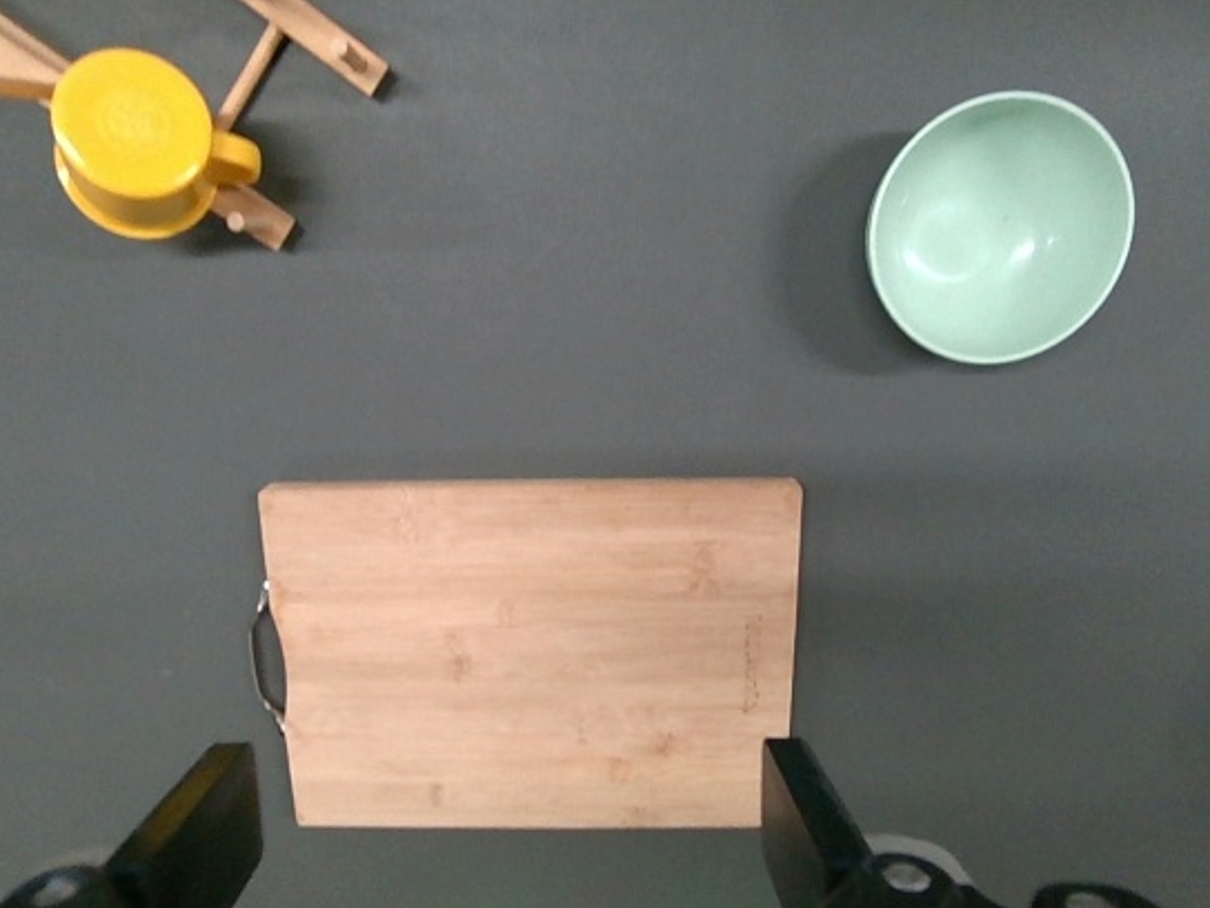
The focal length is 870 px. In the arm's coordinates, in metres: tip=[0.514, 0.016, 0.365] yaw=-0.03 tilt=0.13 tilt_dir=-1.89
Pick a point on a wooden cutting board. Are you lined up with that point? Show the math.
Wooden cutting board: at (519, 655)
Going straight down, the gripper lands at: (572, 442)
Error right in the image ≈ -0.036 m
Error up in the image ≈ -0.136 m
Image right, in the arm's axes = (cos(yaw), sin(yaw)) = (cos(-0.03), sin(-0.03)) = (1.000, -0.030)
Image up, in the arm's axes = (-sin(yaw), cos(yaw)) = (0.030, 1.000)
Move = error right * image right + error up * image up = -0.036 * (1.000, -0.030) + (-0.136) * (0.030, 1.000) = (-0.040, -0.135) m
Goal = tip + move = (0.514, 0.016) + (-0.040, -0.135) = (0.474, -0.119) m
Length of the move = sqrt((-0.040)^2 + (-0.135)^2) = 0.141 m
Lined up (within 0.02 m)? 0.141 >= 0.02, so no
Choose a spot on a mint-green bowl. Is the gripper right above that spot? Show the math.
Mint-green bowl: at (1002, 210)
Going straight down, the gripper lands at: (572, 442)
Error right in the image ≈ 0.240 m
Error up in the image ≈ 0.129 m
Image right, in the arm's axes = (cos(yaw), sin(yaw)) = (cos(-0.03), sin(-0.03)) = (1.000, -0.030)
Image up, in the arm's axes = (-sin(yaw), cos(yaw)) = (0.030, 1.000)
Move = error right * image right + error up * image up = 0.240 * (1.000, -0.030) + 0.129 * (0.030, 1.000) = (0.244, 0.122) m
Goal = tip + move = (0.514, 0.016) + (0.244, 0.122) = (0.758, 0.138) m
Length of the move = sqrt(0.244^2 + 0.122^2) = 0.273 m
Lined up (within 0.02 m)? 0.273 >= 0.02, so no
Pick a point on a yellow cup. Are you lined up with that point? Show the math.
Yellow cup: at (143, 154)
Going straight down, the gripper lands at: (572, 442)
Error right in the image ≈ -0.190 m
Error up in the image ≈ 0.155 m
Image right, in the arm's axes = (cos(yaw), sin(yaw)) = (cos(-0.03), sin(-0.03)) = (1.000, -0.030)
Image up, in the arm's axes = (-sin(yaw), cos(yaw)) = (0.030, 1.000)
Move = error right * image right + error up * image up = -0.190 * (1.000, -0.030) + 0.155 * (0.030, 1.000) = (-0.185, 0.161) m
Goal = tip + move = (0.514, 0.016) + (-0.185, 0.161) = (0.329, 0.177) m
Length of the move = sqrt((-0.185)^2 + 0.161^2) = 0.245 m
Lined up (within 0.02 m)? 0.245 >= 0.02, so no
